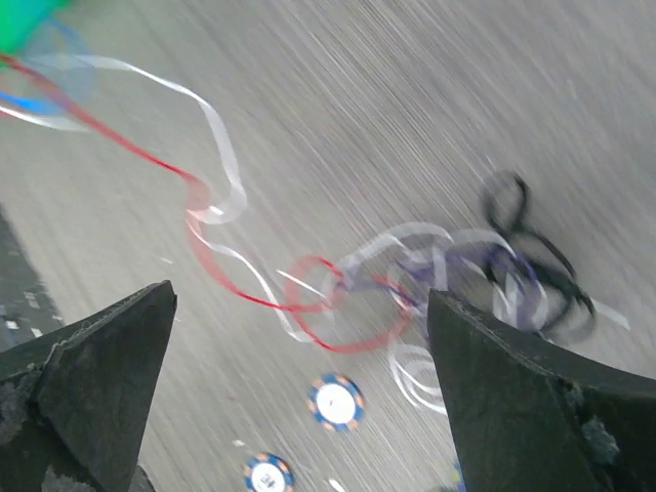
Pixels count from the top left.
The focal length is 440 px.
(1) From the camera's point of view, which is nearer: the spot at column 646, row 346 or the spot at column 274, row 223?
Solution: the spot at column 646, row 346
(2) Estimate the real-world distance between the spot at column 274, row 223 and the spot at column 316, row 93. In m, please. Roughly is fine.
Solution: 0.10m
(3) Between the spot at column 435, row 263 and the spot at column 503, row 400, what's the distance? In m, please. Roughly is fine.
Solution: 0.22m
